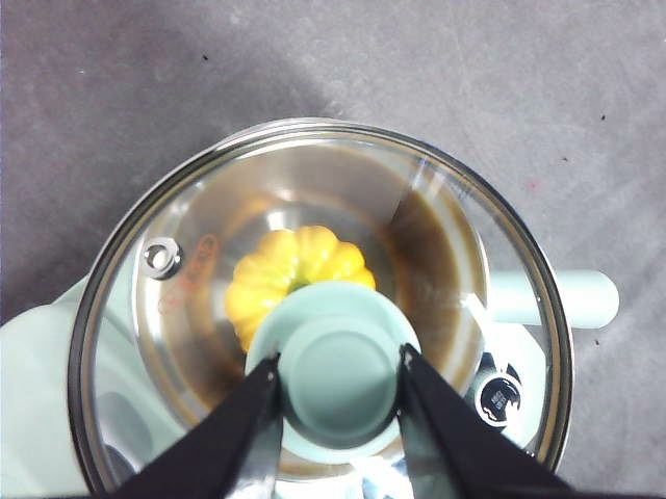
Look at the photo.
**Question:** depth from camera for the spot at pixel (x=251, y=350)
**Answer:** Roughly 12.6 centimeters from the viewpoint.

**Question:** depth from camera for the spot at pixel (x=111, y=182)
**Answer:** Roughly 33.2 centimeters from the viewpoint.

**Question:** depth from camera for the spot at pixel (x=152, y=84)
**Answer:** Roughly 34.4 centimeters from the viewpoint.

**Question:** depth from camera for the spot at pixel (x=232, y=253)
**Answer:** Roughly 16.6 centimeters from the viewpoint.

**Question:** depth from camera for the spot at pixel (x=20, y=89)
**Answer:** Roughly 33.0 centimeters from the viewpoint.

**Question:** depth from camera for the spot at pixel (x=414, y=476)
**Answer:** Roughly 9.4 centimeters from the viewpoint.

